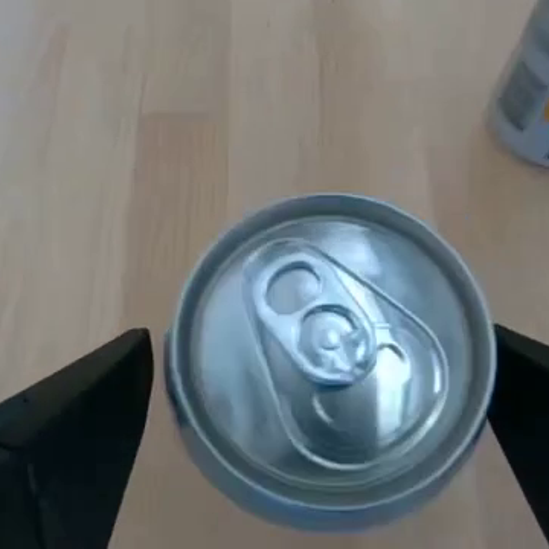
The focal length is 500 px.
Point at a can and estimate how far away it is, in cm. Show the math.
Pixel: (330, 343)
Endpoints: (165, 362), (494, 362)
Size in the image = 494 − 165 = 329 px
Real size ≈ 5.8 cm
Distance = focal length × real size ÷ size in the image = 500 × 5.8 ÷ 329 = 8.8 cm
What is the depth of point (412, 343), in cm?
8.8
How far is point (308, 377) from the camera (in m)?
0.084
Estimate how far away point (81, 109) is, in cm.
25.8
